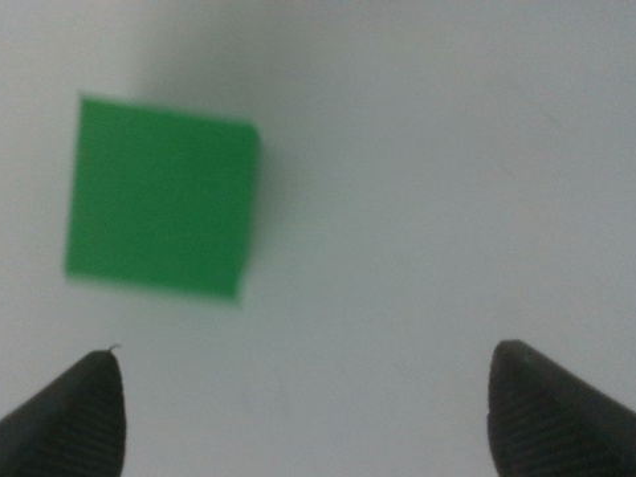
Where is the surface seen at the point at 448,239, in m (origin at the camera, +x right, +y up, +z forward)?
(0.048, 0.000, 0.223)

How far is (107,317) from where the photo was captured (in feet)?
0.709

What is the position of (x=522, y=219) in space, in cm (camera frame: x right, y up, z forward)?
(7.5, 0.7, 22.4)

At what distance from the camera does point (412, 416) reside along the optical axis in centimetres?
22.6

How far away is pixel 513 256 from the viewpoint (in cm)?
22.5

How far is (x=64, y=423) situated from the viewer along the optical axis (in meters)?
0.089

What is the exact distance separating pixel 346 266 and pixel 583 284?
0.088m

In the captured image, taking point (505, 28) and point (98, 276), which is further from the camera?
point (505, 28)

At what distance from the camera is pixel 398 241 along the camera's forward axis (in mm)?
222

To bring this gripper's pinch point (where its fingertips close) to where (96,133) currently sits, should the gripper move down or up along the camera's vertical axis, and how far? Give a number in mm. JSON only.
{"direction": "up", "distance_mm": 58}

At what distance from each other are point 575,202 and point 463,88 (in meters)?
0.059

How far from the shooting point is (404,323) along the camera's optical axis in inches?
8.82

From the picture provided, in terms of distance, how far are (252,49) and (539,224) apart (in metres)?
0.122

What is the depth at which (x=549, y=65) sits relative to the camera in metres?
0.222

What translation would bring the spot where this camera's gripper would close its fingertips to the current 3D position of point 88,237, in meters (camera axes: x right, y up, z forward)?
(-0.063, 0.029, 0.046)

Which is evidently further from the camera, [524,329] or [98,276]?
[524,329]

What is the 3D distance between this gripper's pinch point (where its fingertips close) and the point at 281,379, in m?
0.107

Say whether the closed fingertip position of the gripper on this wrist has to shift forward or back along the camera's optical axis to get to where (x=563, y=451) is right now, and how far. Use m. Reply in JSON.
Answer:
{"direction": "back", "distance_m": 0.027}

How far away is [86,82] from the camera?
8.30 inches

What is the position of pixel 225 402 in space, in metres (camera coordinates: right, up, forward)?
(-0.034, -0.061, 0.221)

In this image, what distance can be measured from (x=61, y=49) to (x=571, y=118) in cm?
18.5

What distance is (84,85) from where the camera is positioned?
211 millimetres

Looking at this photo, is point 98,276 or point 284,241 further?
point 284,241

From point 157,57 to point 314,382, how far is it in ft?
0.430

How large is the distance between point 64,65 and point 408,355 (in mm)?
163
